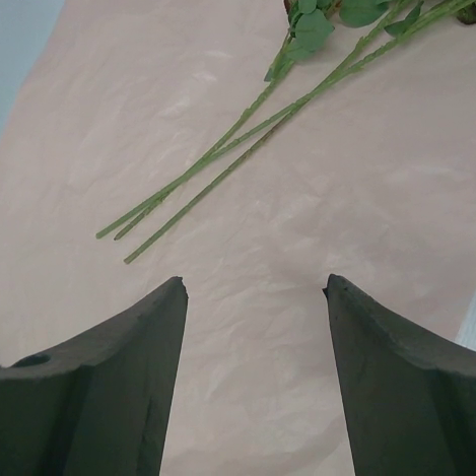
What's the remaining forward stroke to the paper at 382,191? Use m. About 0.156 meters, forward only.
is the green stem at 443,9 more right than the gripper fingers Yes
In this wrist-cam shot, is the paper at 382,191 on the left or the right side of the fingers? right
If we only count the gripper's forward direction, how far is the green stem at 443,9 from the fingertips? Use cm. About 26.6 centimeters.
